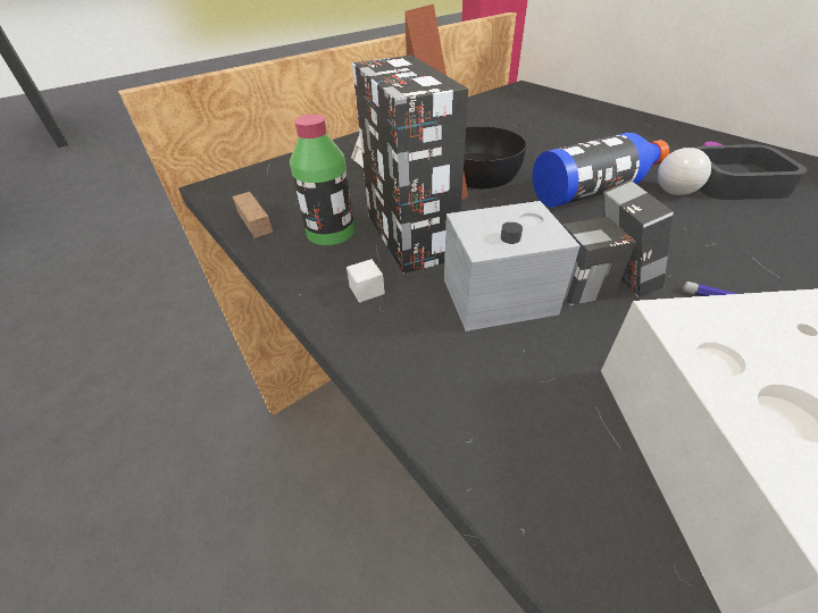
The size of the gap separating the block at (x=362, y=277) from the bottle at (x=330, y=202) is 80mm.
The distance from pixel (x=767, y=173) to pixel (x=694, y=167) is 97mm.
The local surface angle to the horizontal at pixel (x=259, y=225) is 89 degrees.
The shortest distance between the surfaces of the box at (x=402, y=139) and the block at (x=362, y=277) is 31mm.
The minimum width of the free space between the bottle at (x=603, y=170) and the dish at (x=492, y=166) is 27mm.
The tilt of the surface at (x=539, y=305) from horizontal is 90 degrees.
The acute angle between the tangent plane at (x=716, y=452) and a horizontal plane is 90 degrees.
